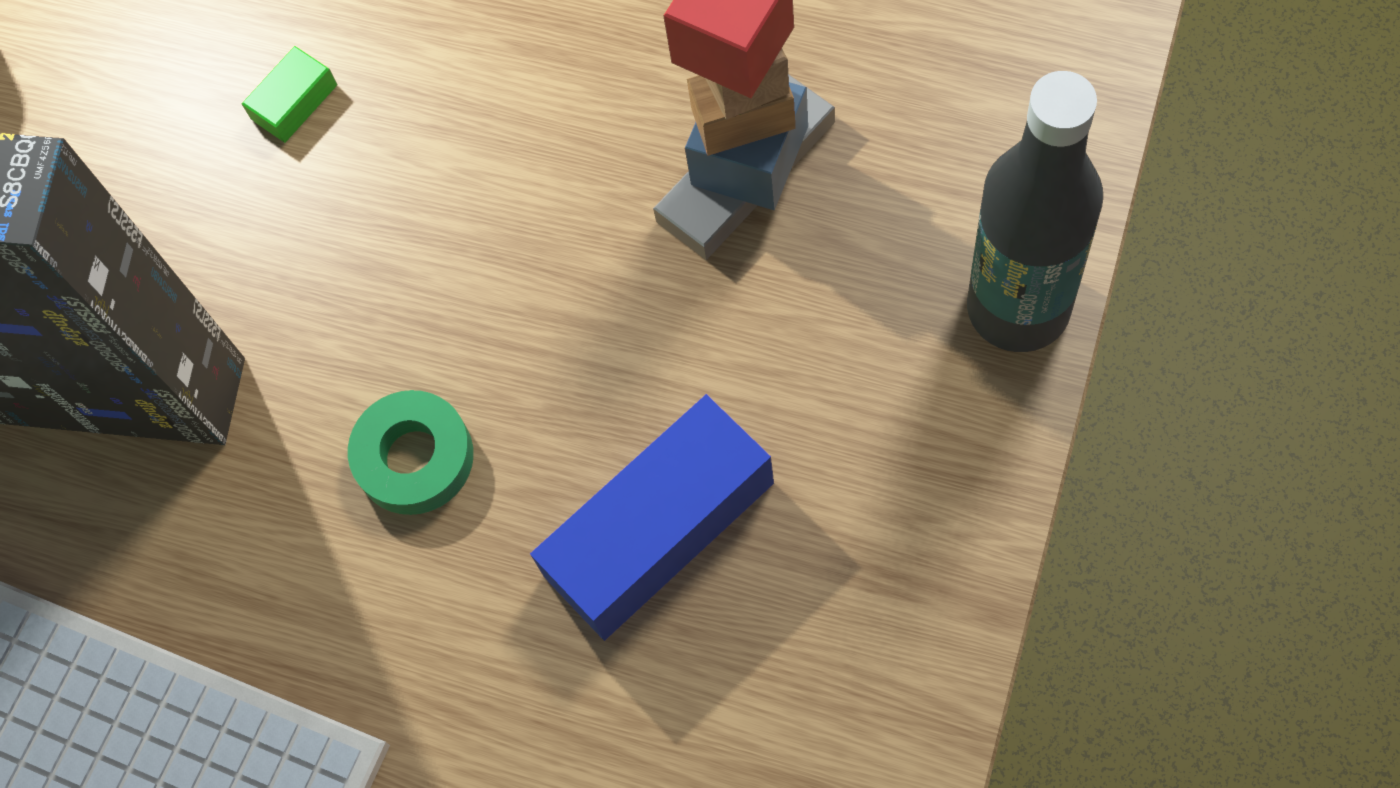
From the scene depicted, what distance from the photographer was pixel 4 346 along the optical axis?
36.63 inches

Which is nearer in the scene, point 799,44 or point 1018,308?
point 1018,308

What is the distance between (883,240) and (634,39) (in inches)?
8.17

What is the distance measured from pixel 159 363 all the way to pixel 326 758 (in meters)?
0.23

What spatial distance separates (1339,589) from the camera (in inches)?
69.36

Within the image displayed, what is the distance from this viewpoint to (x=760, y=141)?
1.01 m

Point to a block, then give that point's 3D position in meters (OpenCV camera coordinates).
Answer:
[654,516], at (-0.024, 0.065, 0.962)

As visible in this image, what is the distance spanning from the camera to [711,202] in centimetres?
105.6

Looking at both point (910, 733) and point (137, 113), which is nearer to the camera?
point (910, 733)

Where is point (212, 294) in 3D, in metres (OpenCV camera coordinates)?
(-0.292, -0.060, 1.082)

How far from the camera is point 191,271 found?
1089 millimetres

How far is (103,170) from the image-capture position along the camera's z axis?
1.12m

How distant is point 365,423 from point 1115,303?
1072 millimetres

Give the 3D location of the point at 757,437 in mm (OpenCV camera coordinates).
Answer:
(33, 25, 1023)

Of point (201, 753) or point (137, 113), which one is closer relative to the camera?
point (201, 753)

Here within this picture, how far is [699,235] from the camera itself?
1.05m

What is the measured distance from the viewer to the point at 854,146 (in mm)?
1085

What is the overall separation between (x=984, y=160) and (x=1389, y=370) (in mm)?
938
